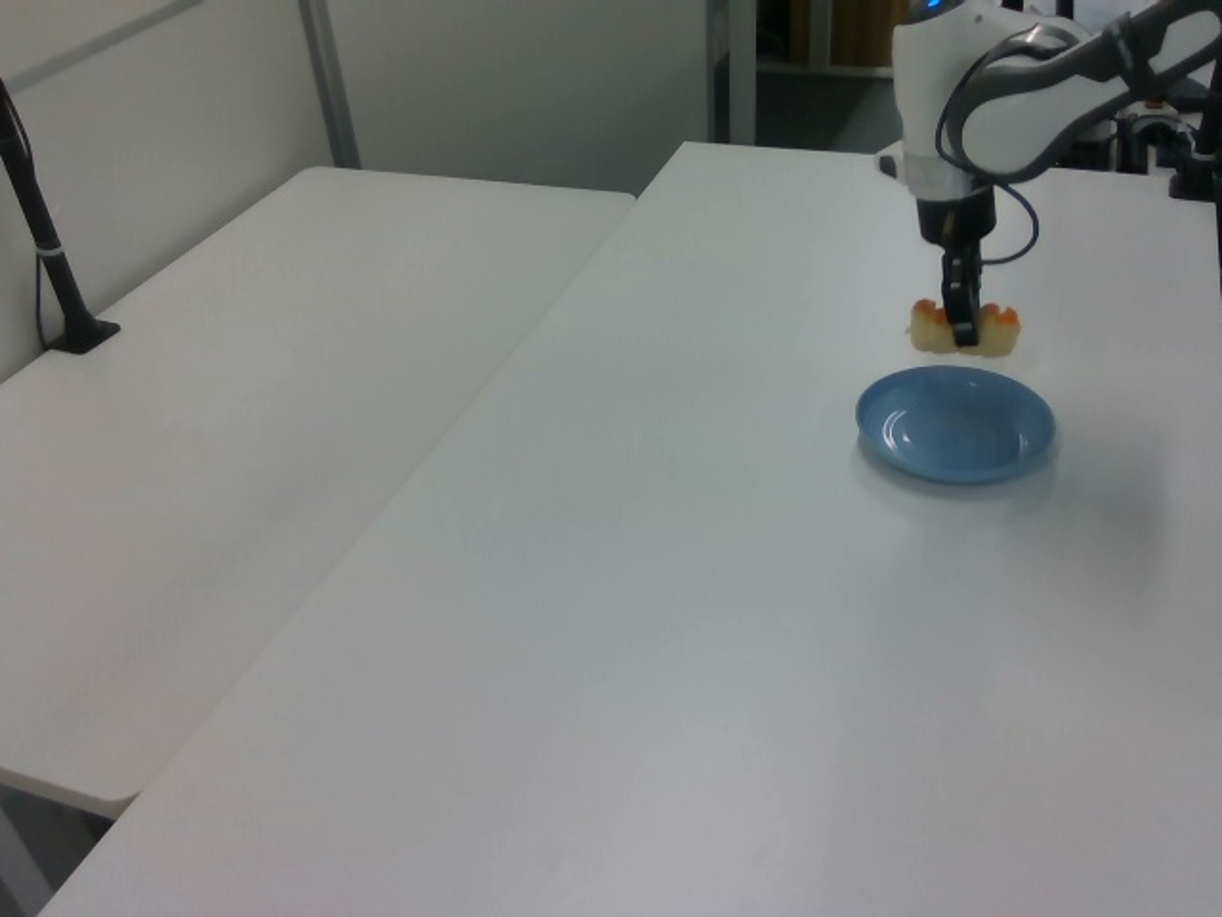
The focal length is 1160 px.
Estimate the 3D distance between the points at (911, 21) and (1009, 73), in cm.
12.4
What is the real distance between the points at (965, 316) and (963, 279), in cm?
3.7
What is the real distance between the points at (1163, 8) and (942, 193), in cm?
27.4
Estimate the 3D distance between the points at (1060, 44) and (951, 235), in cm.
20.9
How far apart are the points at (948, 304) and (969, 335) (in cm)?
6.5
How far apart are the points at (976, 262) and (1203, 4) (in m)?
0.354
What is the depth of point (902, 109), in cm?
109.2
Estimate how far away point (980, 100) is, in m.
0.962
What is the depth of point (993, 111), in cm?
95.5
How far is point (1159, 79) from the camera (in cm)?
89.8
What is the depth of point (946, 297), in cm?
116.1
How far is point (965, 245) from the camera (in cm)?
115.1
